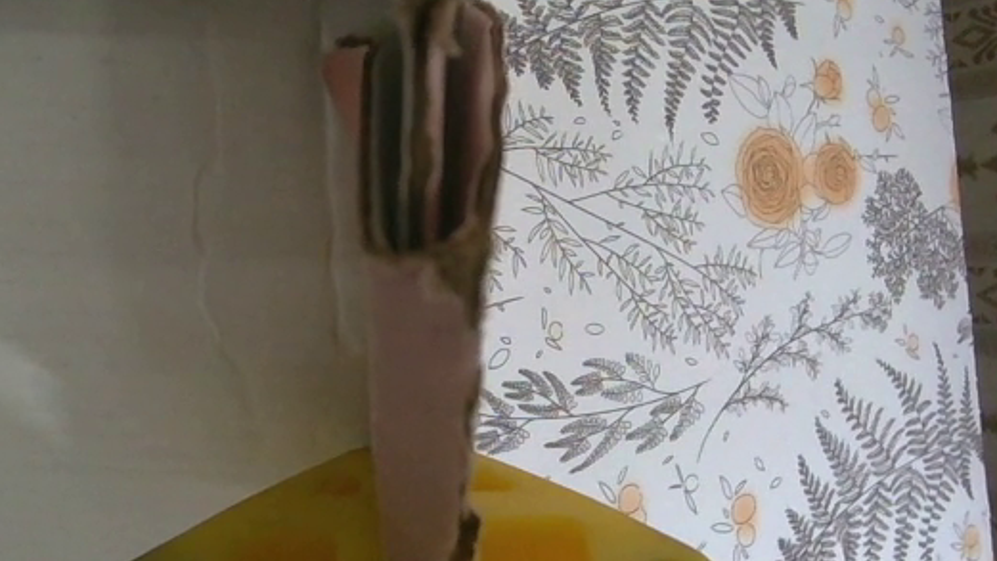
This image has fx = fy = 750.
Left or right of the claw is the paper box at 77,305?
left
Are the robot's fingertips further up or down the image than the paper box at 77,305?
down
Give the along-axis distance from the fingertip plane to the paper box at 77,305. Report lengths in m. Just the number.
0.044
